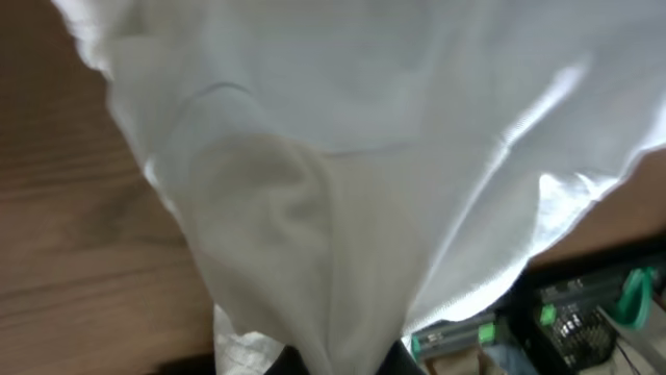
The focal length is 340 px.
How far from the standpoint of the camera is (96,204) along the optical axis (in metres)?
0.216

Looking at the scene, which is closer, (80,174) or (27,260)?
(80,174)

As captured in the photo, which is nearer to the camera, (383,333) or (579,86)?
(383,333)

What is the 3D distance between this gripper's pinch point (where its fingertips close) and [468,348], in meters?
0.319

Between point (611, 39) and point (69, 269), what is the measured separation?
0.403 m

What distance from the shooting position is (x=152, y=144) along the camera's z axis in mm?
195

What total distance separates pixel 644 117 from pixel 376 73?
0.211 m

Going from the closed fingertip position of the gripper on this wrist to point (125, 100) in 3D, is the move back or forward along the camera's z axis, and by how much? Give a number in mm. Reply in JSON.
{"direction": "forward", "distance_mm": 89}

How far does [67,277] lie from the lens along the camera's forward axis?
243mm

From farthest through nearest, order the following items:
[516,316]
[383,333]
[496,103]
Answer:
1. [516,316]
2. [496,103]
3. [383,333]

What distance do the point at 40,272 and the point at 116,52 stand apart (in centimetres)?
17.4

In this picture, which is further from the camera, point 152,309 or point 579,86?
point 152,309

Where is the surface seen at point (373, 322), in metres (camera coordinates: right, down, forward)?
(0.008, 0.029, 0.073)

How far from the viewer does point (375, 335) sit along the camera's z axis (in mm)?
67

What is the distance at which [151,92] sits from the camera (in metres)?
0.181

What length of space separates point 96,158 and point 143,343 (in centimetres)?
18.0

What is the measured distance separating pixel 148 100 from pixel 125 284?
0.152 metres

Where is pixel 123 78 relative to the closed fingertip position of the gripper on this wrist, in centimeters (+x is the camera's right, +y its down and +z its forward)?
(-11.2, -9.2, 8.3)

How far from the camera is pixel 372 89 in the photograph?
0.658ft

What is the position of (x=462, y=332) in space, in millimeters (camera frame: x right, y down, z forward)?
(125, 142, 331)

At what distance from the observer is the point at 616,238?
1.049 feet

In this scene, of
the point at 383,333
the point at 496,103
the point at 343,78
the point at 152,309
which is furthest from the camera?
the point at 152,309

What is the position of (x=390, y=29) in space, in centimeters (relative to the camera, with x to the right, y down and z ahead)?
(3.1, -8.9, 18.8)

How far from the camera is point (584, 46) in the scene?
0.719 feet

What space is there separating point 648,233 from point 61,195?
0.490m

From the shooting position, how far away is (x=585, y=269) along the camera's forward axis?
12.62 inches

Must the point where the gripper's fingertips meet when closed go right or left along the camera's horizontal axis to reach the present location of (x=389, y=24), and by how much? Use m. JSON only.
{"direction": "right", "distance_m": 0.031}
